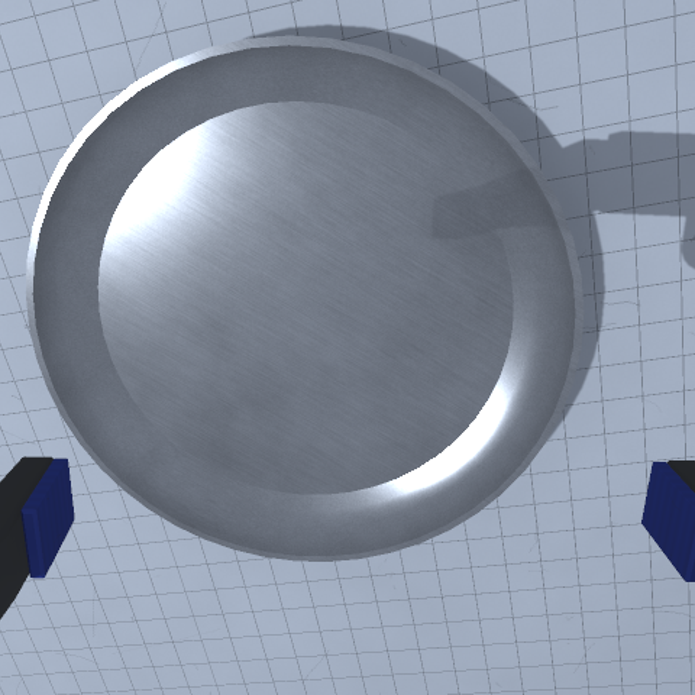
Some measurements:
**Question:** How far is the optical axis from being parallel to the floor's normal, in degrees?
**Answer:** About 23 degrees.

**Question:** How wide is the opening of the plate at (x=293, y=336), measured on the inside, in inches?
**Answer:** About 7.1 inches.

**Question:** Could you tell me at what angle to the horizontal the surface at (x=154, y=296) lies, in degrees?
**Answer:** About 0 degrees.

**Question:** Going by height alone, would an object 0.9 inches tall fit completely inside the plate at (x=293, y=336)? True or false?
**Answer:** False.

